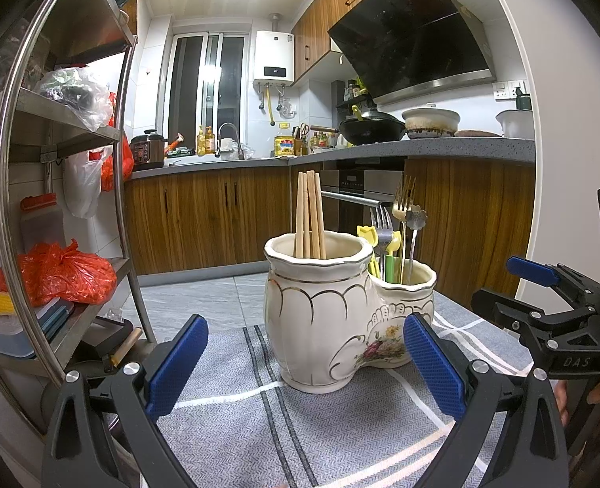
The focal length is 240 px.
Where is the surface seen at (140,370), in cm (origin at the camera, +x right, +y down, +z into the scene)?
(-5.4, 4.2, 6.0)

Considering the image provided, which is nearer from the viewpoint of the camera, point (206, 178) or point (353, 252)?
point (353, 252)

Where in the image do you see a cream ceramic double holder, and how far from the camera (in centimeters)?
(338, 318), 16.2 centimeters

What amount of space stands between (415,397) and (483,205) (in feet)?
1.412

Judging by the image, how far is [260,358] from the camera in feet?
0.778

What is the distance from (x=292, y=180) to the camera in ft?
5.190

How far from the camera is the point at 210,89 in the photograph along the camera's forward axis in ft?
5.953

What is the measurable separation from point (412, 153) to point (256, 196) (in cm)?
116.6

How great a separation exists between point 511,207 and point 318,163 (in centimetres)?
96.9

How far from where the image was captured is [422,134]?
757 millimetres

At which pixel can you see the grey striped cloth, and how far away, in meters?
[266, 425], 0.157 meters

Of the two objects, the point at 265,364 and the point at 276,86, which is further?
the point at 276,86

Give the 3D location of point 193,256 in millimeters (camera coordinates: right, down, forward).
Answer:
(-710, 82, 1521)

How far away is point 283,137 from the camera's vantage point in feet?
5.925

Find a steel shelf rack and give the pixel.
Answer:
(50, 153)

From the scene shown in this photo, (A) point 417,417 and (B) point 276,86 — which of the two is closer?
(A) point 417,417

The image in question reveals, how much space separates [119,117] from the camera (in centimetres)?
54.8

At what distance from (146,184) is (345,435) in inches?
63.35

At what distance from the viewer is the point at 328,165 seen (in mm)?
1105

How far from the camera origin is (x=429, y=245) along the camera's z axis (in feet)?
1.898
